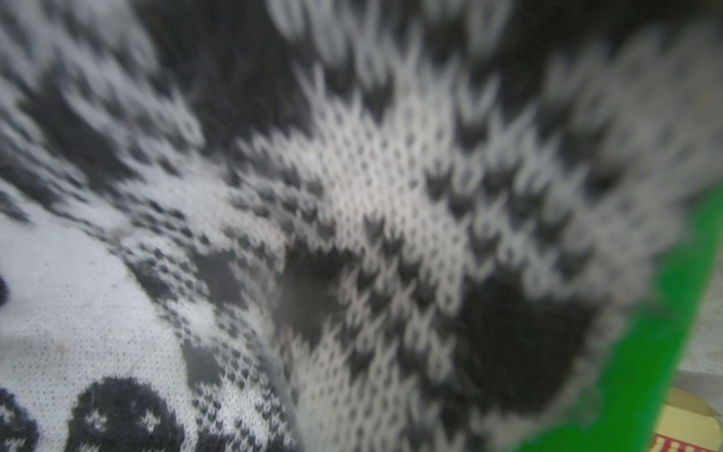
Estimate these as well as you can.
the spot at (104, 418) distance from viewpoint:
9.7 cm
nearer item, the spot at (81, 297) vs the spot at (495, 422):
the spot at (495, 422)
camera-nearest of the spot at (466, 423) and the spot at (110, 324):
the spot at (466, 423)
the spot at (241, 438) depth estimate:
6.9 cm
the spot at (440, 371) camera range:
6.3 cm
the spot at (495, 422) ↔ the spot at (104, 418) distance:
13.7 cm
